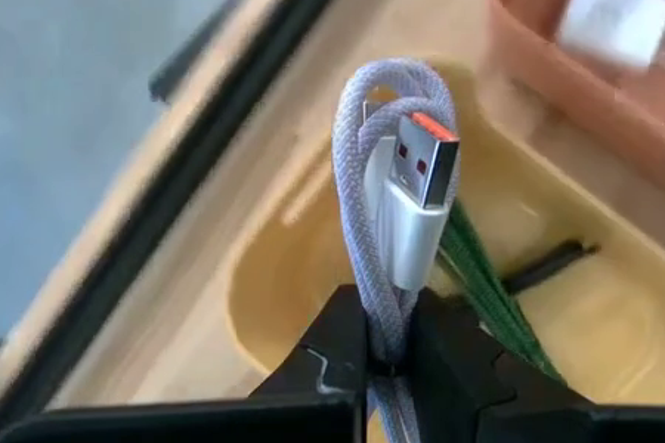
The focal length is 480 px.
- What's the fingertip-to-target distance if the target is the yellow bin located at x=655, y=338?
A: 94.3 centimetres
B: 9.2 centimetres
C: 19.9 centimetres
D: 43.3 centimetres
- C
